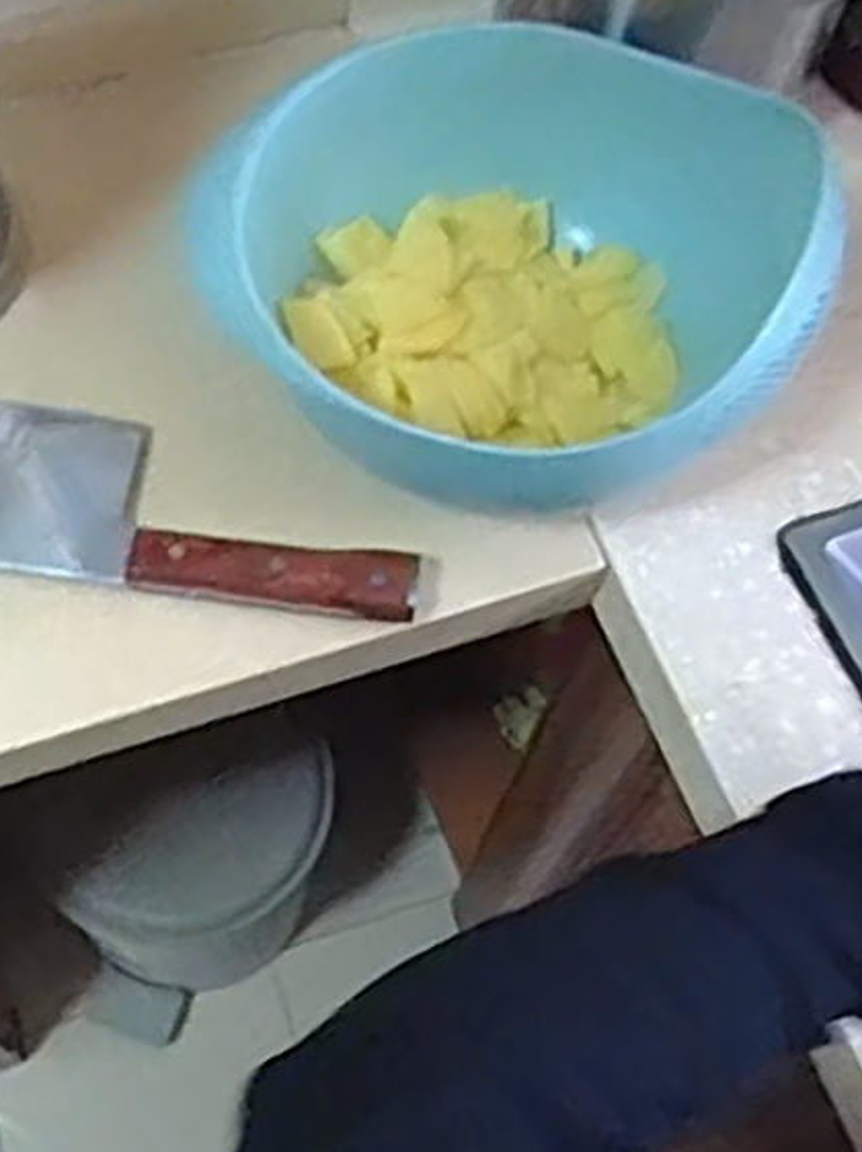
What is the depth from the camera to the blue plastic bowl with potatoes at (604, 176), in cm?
54.9
